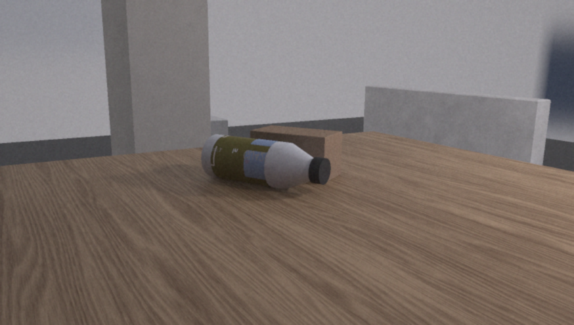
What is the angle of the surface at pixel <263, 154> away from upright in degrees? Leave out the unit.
36
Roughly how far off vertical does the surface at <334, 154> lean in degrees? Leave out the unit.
0
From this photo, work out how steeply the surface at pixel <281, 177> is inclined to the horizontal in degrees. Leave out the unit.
74
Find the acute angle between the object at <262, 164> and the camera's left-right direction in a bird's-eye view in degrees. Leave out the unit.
31
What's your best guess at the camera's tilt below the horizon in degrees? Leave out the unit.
13
